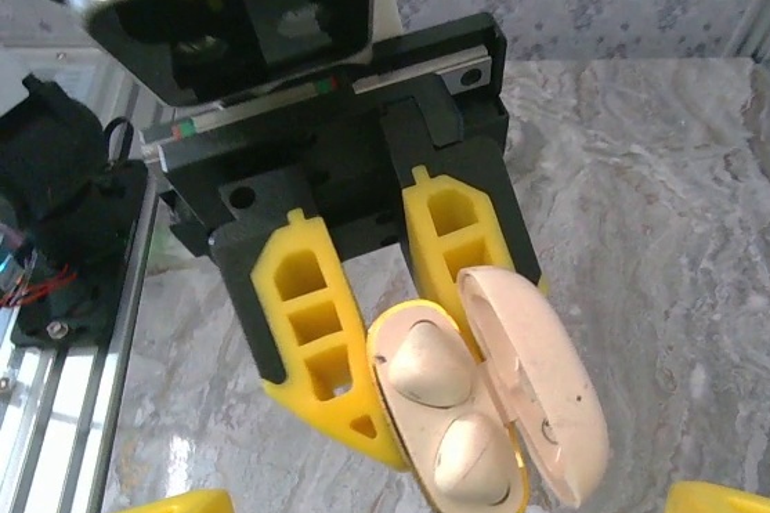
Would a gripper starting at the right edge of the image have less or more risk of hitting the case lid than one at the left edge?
more
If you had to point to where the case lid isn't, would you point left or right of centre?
left
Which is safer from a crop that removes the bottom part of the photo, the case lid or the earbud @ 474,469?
the case lid
